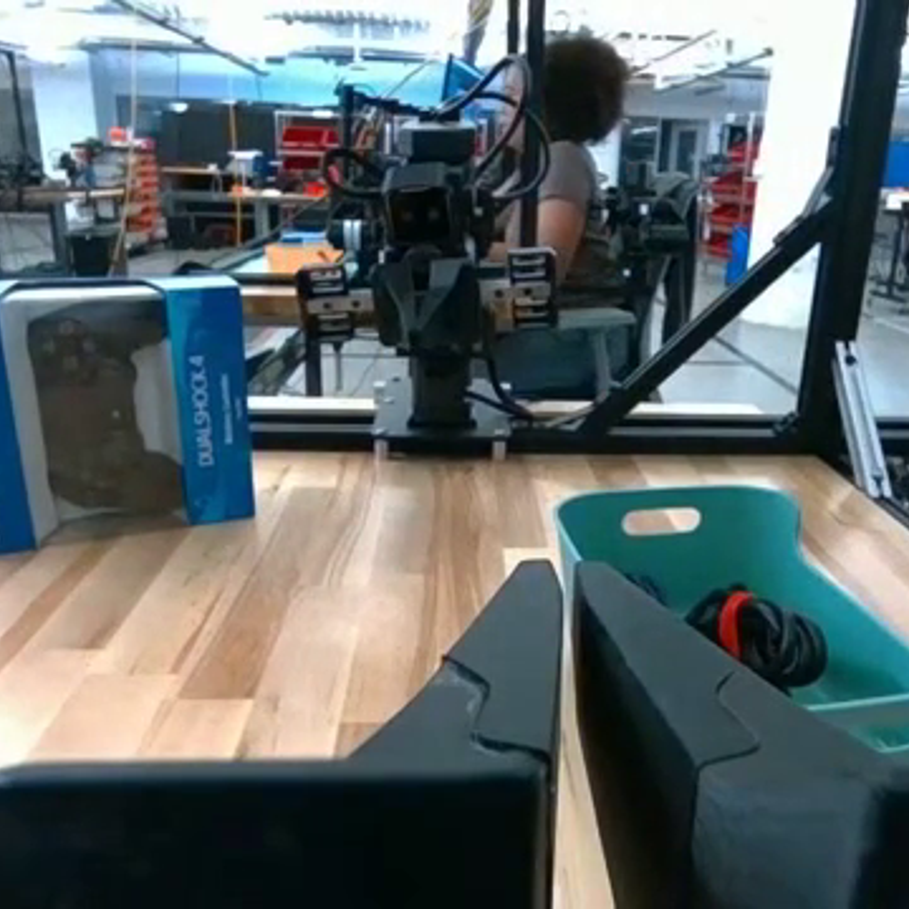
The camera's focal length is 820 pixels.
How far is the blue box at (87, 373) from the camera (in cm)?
54.4
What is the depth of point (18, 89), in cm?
430.9
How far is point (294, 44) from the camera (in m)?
4.381
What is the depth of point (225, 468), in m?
0.572
